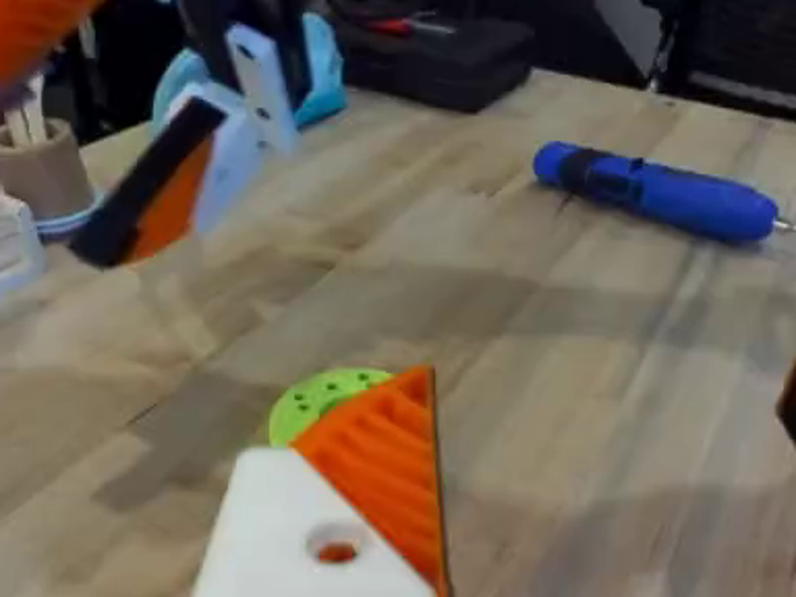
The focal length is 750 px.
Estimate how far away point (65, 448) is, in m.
0.40
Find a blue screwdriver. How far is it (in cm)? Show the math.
Pixel: (714, 206)
Edge pixels: (661, 220), (673, 169)
Span in the image = sqrt((673 - 661)^2 + (220 - 169)^2) = 52 px
True span: about 4.1 cm
Depth = focal length * true span / span in the image = 750 * 4.1 / 52 = 59.1 cm
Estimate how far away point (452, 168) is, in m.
0.70
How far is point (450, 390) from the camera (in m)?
0.45
